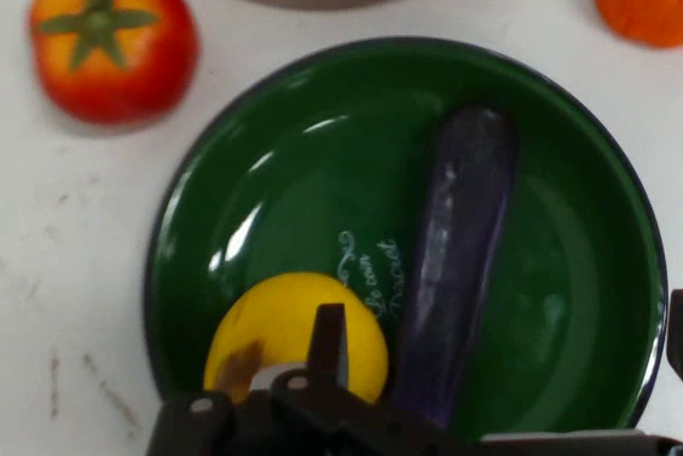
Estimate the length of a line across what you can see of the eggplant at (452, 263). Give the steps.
Real size ≈ 3.3 cm
Edge pixels: (415, 256), (489, 271)
Apparent size = √((489 - 415)² + (271 - 256)²) = 76 px
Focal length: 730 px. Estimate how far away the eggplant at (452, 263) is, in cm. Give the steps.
Distance = focal length × real size / apparent size = 730 × 3.3 / 76 = 31.7 cm
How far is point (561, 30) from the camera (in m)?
0.358
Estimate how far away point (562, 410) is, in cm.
33.1
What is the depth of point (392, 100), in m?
0.344
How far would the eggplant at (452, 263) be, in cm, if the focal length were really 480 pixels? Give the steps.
Distance = focal length × real size / apparent size = 480 × 3.3 / 76 = 20.8 cm
